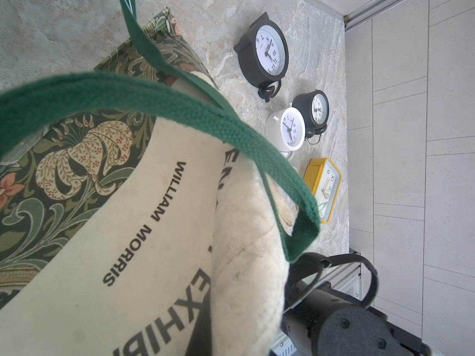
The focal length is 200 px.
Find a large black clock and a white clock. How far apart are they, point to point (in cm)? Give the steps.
Large black clock: pixel (270, 52), depth ≈ 41.2 cm
White clock: pixel (289, 129), depth ≈ 45.8 cm
Offset in the image plane ≈ 14.8 cm
Depth offset = 45.8 - 41.2 = 4.6 cm
Distance = √(offset in the image plane² + depth offset²) = √(14.8² + 4.6²) = 15.5 cm
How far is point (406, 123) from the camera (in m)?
0.559
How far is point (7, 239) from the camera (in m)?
0.156
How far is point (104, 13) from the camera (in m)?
0.268
